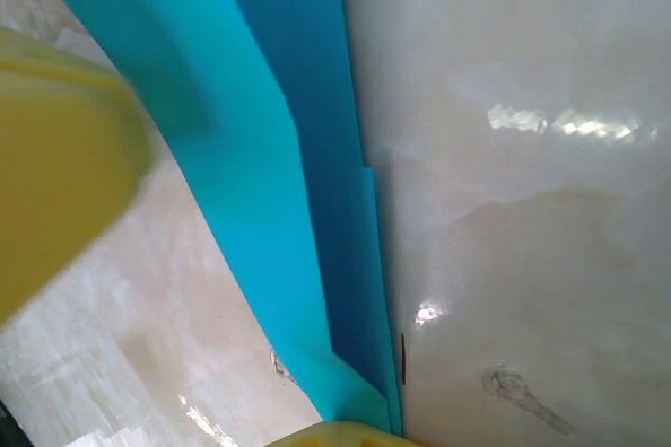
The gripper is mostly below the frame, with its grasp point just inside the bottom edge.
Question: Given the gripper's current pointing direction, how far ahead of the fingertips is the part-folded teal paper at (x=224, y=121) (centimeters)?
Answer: 1.5 cm

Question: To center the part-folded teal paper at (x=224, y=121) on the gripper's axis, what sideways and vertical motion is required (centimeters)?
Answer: 2.2 cm left, then 6.3 cm up

